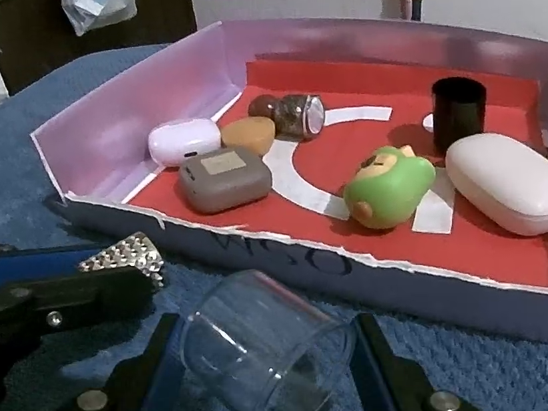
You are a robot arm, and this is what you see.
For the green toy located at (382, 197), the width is 3 cm.
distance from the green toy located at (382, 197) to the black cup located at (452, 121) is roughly 9 cm
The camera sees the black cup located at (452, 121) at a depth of 23 cm.
